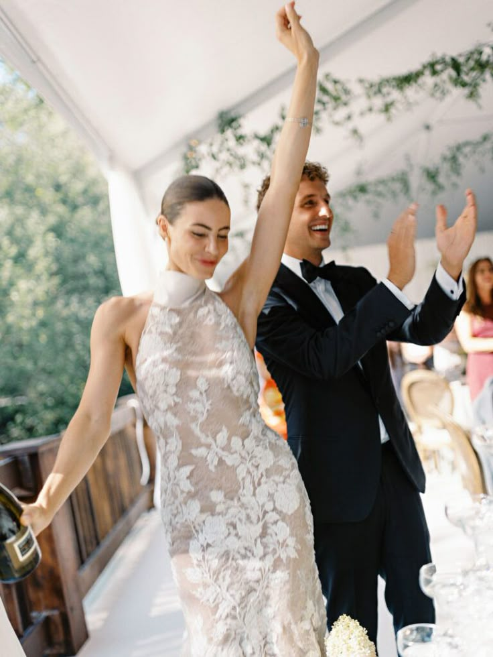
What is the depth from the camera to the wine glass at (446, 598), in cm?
120.5
